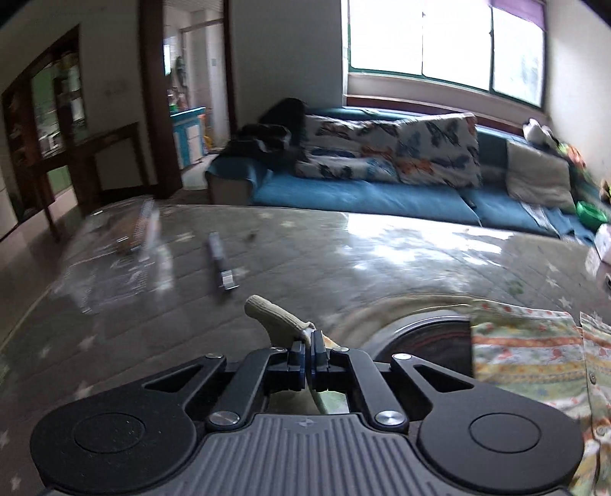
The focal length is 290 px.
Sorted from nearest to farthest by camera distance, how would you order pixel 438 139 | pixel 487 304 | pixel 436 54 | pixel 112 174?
pixel 487 304 < pixel 438 139 < pixel 436 54 < pixel 112 174

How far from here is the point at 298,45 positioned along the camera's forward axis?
4.832ft

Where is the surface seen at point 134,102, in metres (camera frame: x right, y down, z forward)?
(-1.492, -1.426, 1.793)

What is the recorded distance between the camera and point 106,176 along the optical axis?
218.8cm

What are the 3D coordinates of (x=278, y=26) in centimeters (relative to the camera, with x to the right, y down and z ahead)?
(-19.9, -164.1, 139.1)

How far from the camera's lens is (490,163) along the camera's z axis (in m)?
1.556

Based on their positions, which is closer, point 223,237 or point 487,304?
point 487,304

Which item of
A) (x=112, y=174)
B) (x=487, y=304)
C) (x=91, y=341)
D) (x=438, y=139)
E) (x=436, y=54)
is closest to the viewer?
(x=91, y=341)

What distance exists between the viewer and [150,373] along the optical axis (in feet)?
0.727

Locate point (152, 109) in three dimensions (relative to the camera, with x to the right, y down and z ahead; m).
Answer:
(-1.298, -1.333, 1.847)

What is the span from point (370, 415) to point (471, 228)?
18.52 inches

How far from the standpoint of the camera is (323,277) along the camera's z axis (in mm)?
333

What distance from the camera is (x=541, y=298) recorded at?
0.939ft

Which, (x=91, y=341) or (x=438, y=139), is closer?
(x=91, y=341)

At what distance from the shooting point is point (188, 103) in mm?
3255

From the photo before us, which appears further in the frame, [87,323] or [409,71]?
[409,71]

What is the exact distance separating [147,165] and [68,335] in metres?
2.429

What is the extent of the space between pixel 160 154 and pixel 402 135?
1.976 m

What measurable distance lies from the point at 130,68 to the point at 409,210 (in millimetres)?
2470

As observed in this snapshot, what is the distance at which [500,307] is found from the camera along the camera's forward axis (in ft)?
0.900

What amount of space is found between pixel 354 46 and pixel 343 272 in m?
2.622

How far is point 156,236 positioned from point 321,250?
0.872 ft

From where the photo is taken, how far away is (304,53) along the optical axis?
150.3 cm
